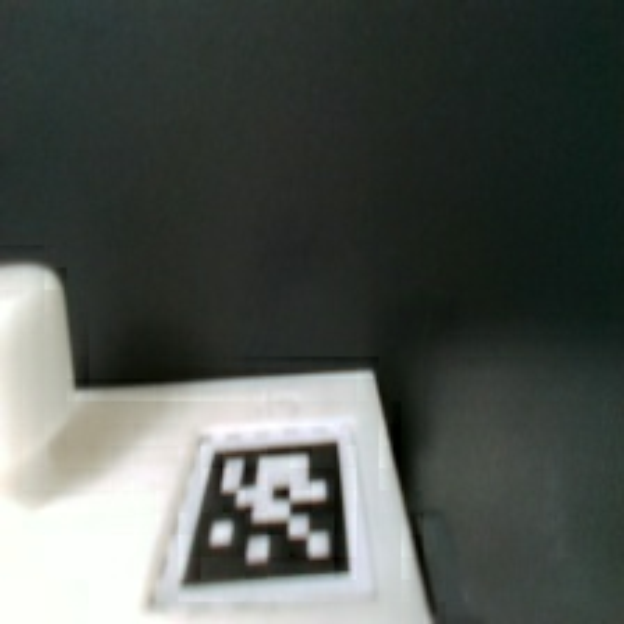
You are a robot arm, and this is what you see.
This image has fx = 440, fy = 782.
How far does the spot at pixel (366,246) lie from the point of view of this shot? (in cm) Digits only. 8.2
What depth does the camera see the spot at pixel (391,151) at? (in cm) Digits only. 7.8
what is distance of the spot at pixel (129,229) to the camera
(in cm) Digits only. 8.3
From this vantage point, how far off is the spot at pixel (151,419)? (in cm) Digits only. 7.5
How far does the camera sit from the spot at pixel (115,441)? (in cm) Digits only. 7.2
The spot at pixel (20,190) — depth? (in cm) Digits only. 8.2
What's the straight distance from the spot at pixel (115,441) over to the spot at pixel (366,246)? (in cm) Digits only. 4.7
